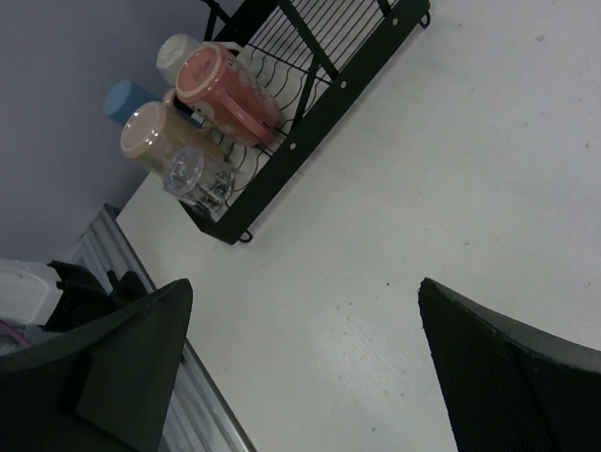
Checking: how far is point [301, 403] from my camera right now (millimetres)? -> 405 mm
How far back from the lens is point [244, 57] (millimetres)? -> 636 mm
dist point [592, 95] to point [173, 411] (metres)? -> 0.576 m
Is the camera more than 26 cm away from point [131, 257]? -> yes
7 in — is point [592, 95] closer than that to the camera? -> no
